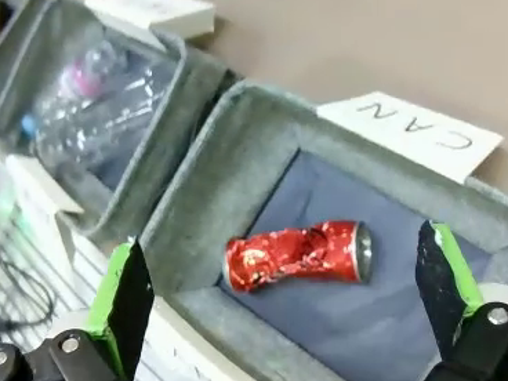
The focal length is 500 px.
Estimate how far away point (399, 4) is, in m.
0.498
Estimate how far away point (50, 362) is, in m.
0.097
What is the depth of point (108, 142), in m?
0.596
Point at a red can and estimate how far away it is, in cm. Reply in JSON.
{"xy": [297, 257], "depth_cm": 41.9}
